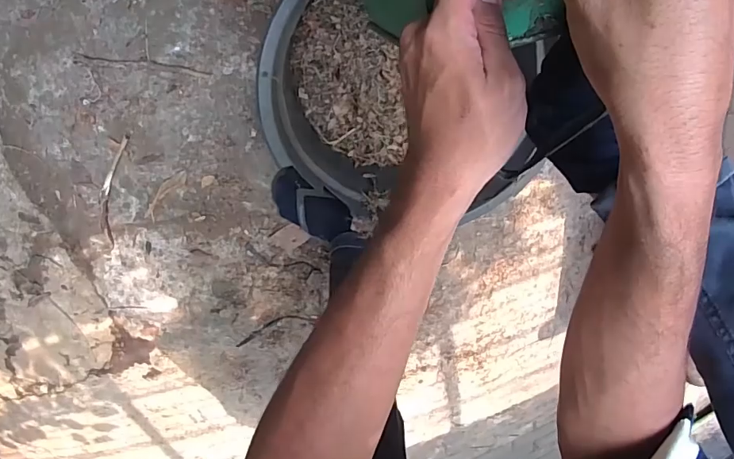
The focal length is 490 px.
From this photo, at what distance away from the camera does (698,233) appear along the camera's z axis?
169 millimetres

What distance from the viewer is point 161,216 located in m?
1.019

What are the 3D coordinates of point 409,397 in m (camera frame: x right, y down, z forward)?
(0.146, 0.560, 1.557)

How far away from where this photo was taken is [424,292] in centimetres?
28.8

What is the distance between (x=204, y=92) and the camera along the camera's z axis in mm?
899

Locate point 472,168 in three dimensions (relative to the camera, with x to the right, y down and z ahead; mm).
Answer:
(58, -33, 262)

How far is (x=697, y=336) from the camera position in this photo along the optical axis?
0.853 ft

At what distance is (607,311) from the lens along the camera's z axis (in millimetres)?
226

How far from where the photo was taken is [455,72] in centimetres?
24.0

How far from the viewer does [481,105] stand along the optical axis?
24.5 cm

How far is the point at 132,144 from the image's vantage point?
91.8cm

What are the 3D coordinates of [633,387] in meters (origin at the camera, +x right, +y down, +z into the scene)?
(0.148, 0.087, 0.231)
